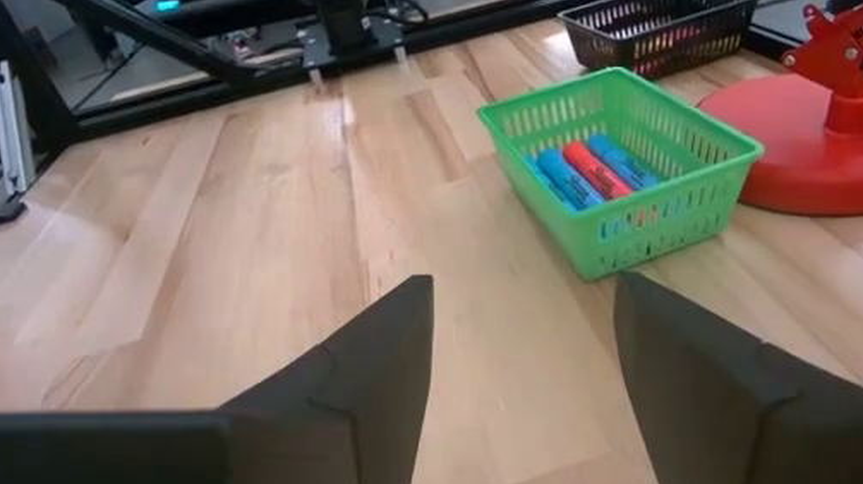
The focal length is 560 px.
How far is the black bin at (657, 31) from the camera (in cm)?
49.9
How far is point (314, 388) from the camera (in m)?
0.06
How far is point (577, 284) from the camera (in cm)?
30.8
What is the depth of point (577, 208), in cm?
34.2
